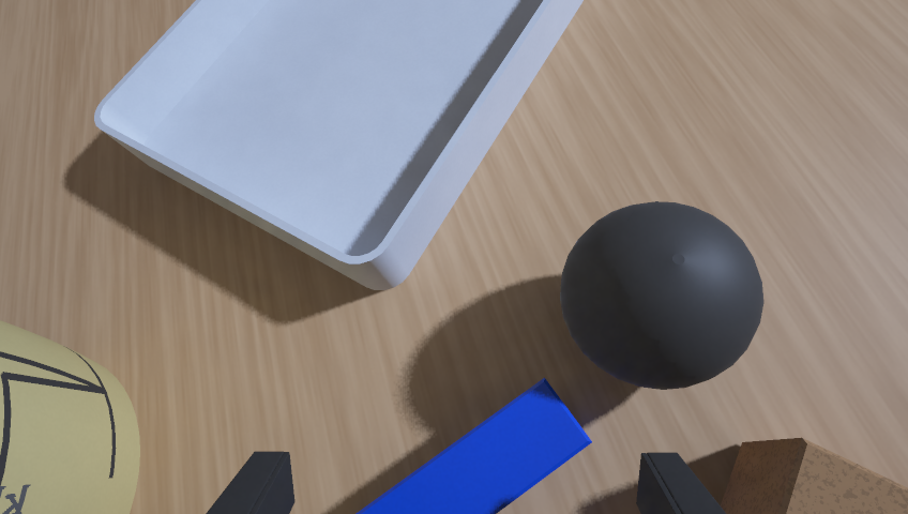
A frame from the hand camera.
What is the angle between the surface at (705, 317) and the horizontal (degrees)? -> 35
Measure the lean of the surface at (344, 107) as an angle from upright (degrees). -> 90
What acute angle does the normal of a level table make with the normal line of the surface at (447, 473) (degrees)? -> 0
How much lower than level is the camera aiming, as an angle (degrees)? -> 65
